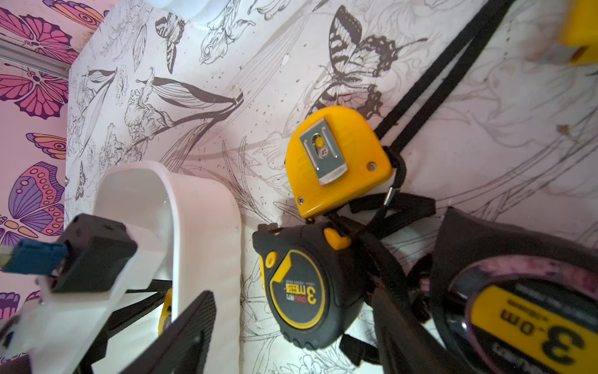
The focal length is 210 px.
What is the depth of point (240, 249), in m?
0.179
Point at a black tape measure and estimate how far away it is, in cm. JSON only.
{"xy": [312, 275], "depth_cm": 11.2}
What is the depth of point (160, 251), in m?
0.129
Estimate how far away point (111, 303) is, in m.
0.116
